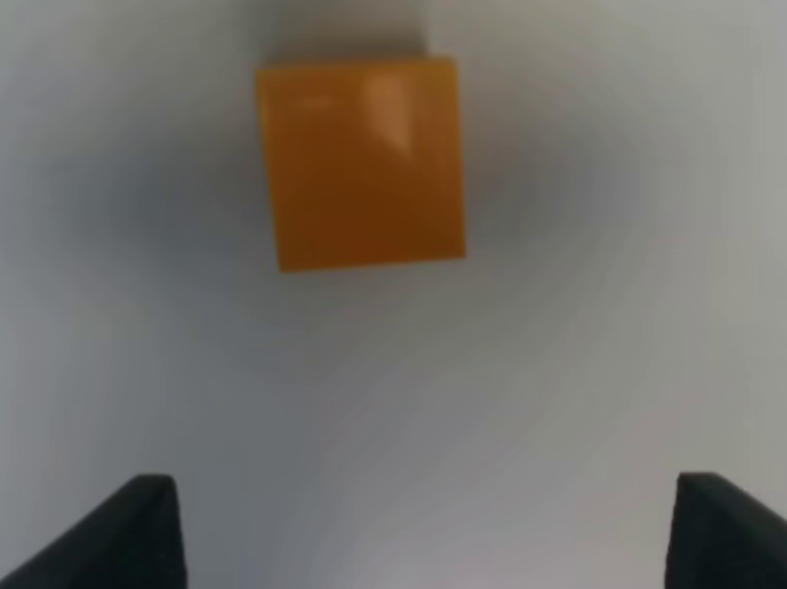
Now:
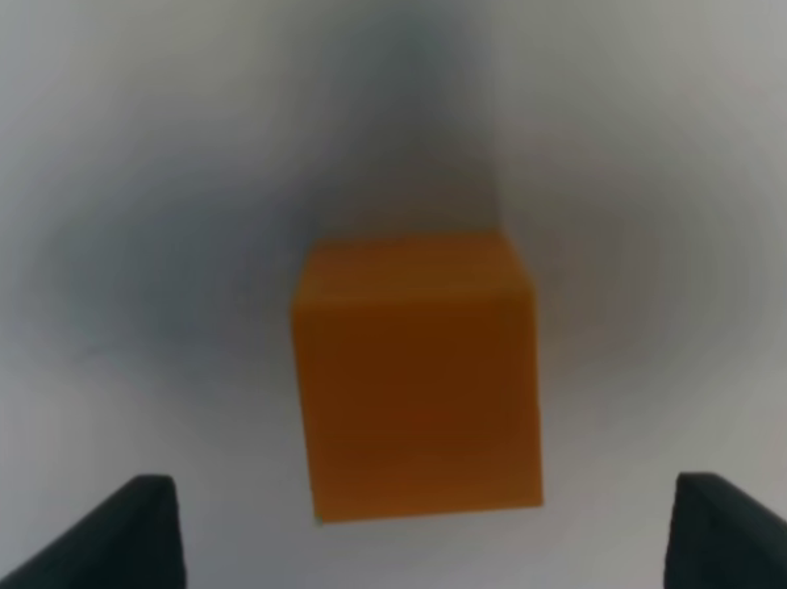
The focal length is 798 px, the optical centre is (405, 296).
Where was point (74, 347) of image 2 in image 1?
[38, 167]
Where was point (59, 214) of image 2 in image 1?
[27, 37]
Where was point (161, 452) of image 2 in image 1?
[121, 271]
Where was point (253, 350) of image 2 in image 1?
[207, 172]
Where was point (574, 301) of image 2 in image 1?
[492, 128]
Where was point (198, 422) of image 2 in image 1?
[155, 242]
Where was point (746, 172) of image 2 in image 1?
[633, 13]
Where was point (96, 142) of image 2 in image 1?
out of view
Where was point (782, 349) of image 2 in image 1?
[663, 172]
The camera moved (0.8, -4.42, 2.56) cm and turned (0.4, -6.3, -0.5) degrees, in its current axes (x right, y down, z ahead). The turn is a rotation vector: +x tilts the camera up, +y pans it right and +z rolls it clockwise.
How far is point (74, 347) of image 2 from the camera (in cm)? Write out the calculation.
Match in image 1: (38, 167)
Lens distortion: small
Corrected for the turn = (38, 167) rotated by (-0.4, 6.3, 0.5) degrees = (141, 175)
Shift in y = 175 - 347 = -172 px
Pixels from centre = 175 - 296 = -121 px
Depth = (focal length · move down - pixels from centre · move ahead) / shift = (798 · (-4.42) - (-121) · 2.56) / (-172) = (-3527.16 - (-309.76)) / (-172) = -3217.4 / (-172) = 18.7 cm
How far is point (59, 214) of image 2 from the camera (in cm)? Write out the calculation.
Match in image 1: (27, 37)
Lens distortion: small
Corrected for the turn = (27, 37) rotated by (-0.4, 6.3, 0.5) degrees = (132, 52)
Shift in y = 52 - 214 = -162 px
Pixels from centre = 52 - 296 = -244 px
Depth = (focal length · move down - pixels from centre · move ahead) / shift = (798 · (-4.42) - (-244) · 2.56) / (-162) = (-3527.16 - (-624.64)) / (-162) = -2902.52 / (-162) = 17.9 cm
